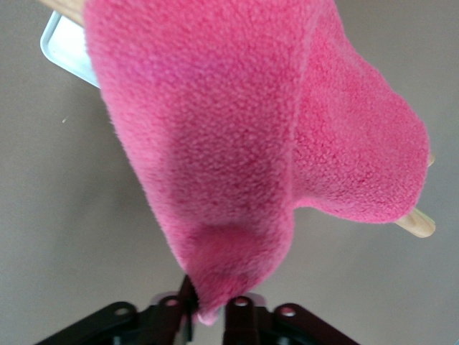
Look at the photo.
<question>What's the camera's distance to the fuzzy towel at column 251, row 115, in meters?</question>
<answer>0.100 metres.</answer>
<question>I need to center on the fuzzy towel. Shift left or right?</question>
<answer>Right.</answer>
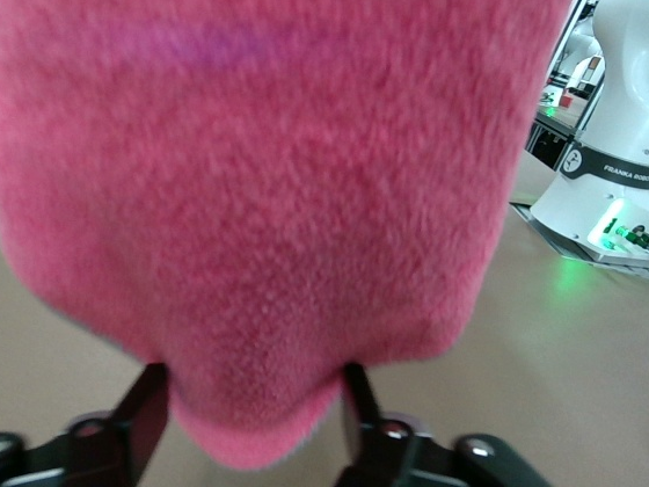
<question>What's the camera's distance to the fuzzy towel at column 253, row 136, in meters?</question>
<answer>0.096 metres.</answer>
